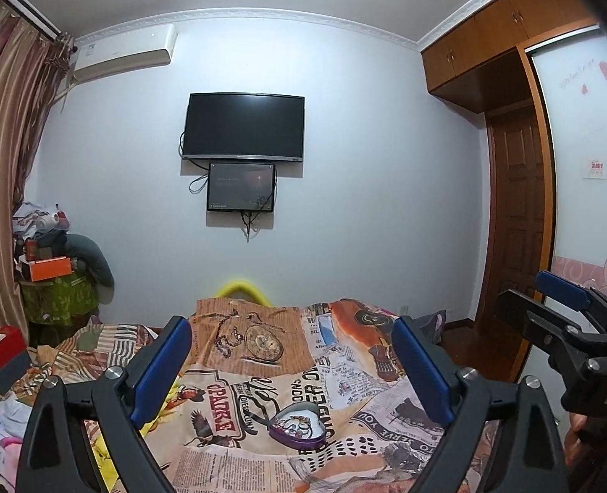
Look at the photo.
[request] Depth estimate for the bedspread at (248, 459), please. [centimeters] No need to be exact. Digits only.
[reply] 30
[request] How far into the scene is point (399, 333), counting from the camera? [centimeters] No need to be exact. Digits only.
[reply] 11
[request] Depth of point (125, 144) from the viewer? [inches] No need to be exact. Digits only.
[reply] 52
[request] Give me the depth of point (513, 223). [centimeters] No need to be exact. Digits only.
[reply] 160
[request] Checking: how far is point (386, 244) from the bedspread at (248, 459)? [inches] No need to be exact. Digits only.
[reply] 65
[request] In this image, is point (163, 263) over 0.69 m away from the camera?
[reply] Yes
